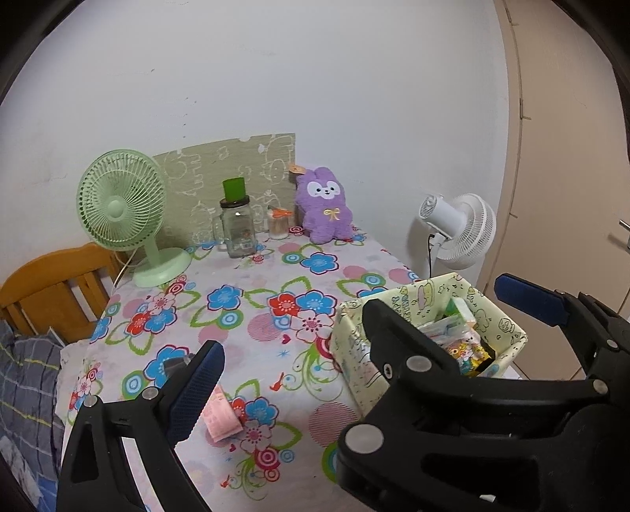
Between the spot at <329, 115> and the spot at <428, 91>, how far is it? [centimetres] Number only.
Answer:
41.0
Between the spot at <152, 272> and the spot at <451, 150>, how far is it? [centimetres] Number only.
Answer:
108.3
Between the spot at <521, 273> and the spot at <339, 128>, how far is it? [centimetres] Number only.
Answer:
107.3
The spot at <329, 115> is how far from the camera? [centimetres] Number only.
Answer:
58.5
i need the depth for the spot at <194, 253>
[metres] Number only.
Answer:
0.601
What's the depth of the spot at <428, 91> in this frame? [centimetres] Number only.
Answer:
60.7
